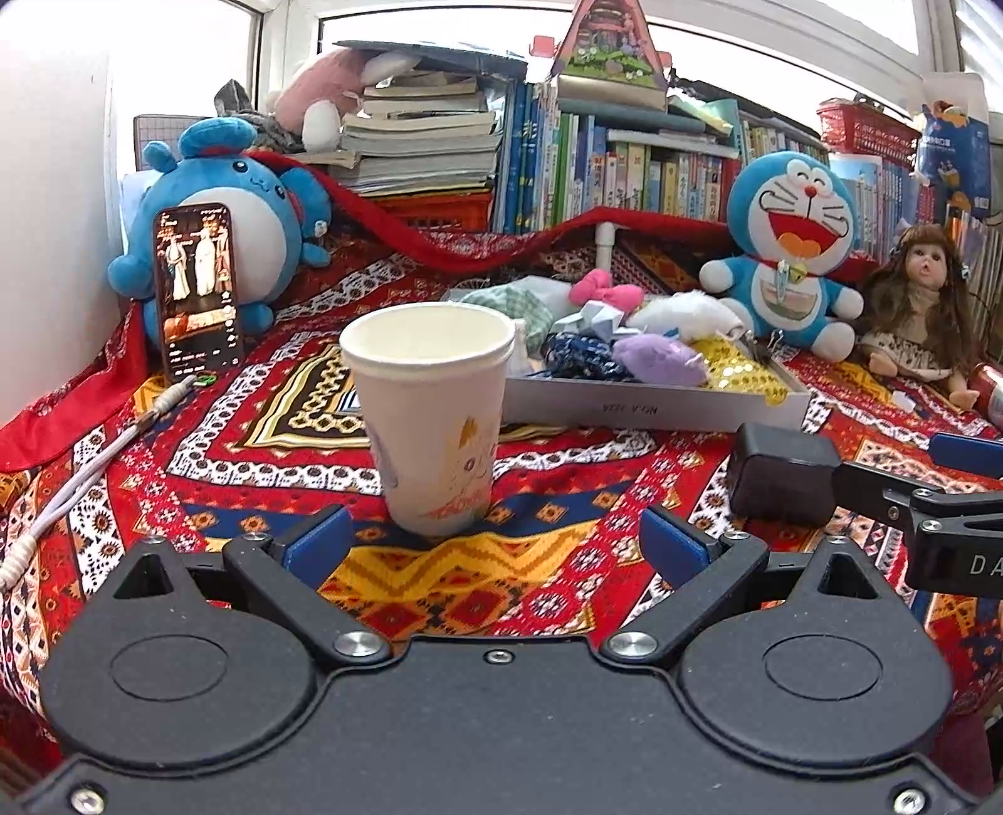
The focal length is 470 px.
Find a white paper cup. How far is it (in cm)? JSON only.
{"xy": [426, 366], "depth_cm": 16.8}
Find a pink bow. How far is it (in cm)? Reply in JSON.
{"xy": [597, 284], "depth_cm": 42.1}
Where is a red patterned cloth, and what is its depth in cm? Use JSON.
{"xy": [266, 445], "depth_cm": 27.3}
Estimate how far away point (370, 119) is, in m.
0.482
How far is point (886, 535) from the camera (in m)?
0.202
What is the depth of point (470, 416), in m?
0.189
